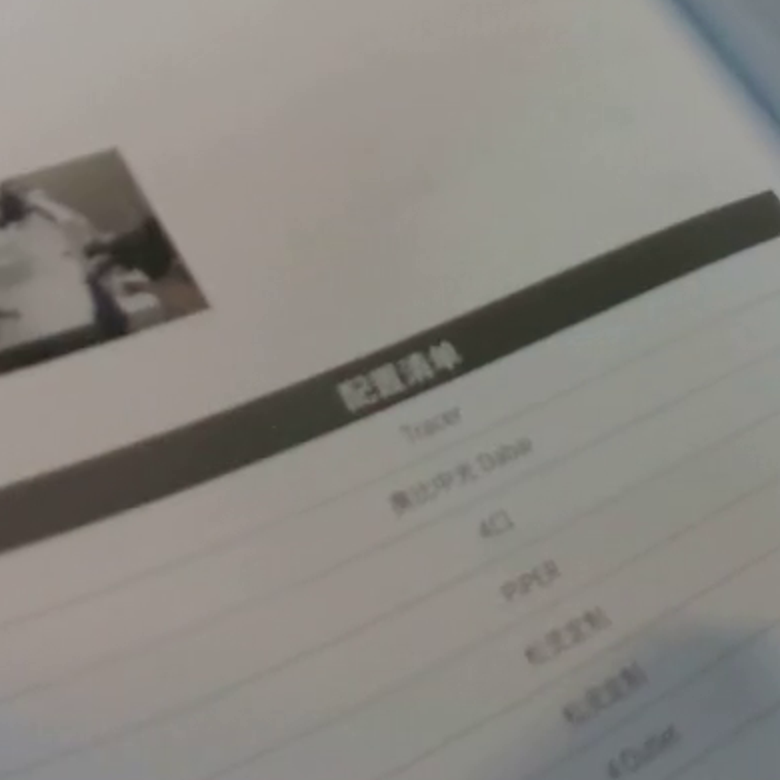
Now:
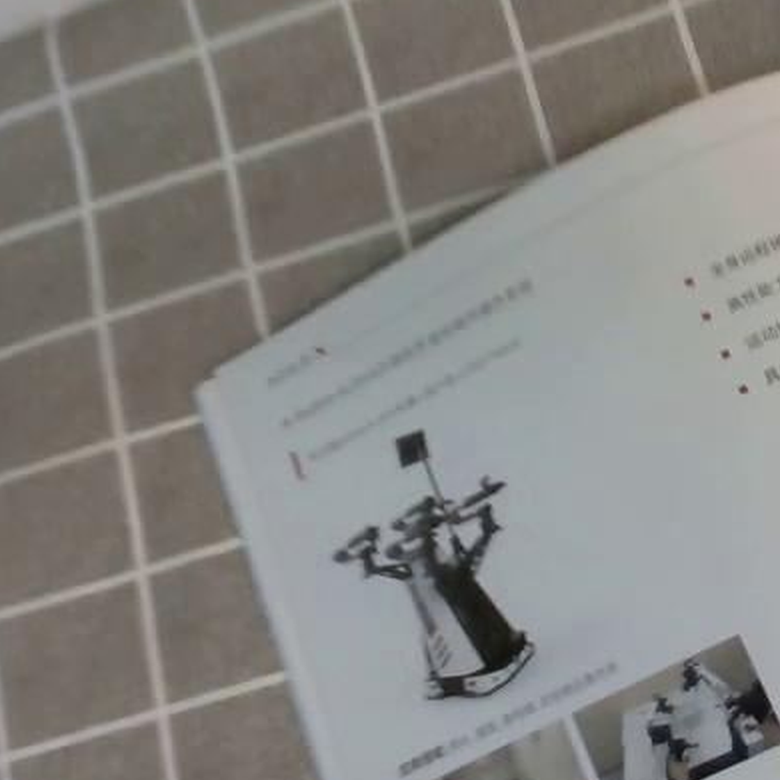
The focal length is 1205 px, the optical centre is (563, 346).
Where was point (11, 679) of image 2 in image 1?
out of view
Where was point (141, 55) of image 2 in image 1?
out of view
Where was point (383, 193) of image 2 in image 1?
out of view
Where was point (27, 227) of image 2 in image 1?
out of view
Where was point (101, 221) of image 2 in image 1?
out of view
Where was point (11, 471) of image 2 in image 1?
out of view
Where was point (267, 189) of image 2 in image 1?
out of view
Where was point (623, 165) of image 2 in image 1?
out of view
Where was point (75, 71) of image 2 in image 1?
out of view
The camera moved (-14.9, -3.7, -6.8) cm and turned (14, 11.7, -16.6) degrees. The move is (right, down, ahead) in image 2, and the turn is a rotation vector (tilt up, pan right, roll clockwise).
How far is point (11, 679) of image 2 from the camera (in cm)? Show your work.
Same point in image 1: out of view, so can't triangulate
Depth by eye ≈ 34.8 cm
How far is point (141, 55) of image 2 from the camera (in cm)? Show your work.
Same point in image 1: out of view, so can't triangulate
Depth by eye ≈ 40.5 cm
